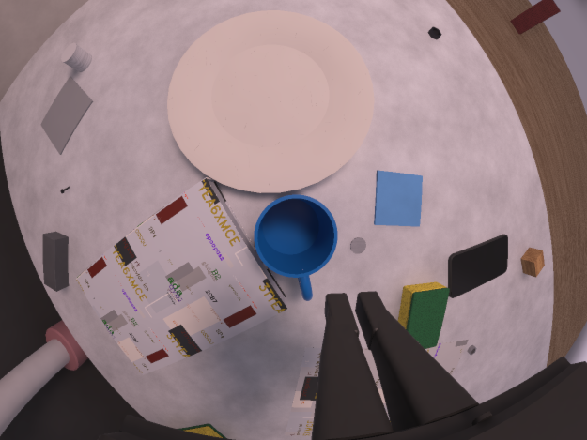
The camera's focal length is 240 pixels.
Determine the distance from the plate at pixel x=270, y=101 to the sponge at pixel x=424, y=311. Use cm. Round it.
32 cm.
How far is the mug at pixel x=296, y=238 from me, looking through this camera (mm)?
275 mm.
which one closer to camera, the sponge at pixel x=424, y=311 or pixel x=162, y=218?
Pixel x=162, y=218.
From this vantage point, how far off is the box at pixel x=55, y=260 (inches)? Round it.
9 in.
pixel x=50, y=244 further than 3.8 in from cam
Yes.
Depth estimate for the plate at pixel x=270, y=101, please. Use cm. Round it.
26 cm.
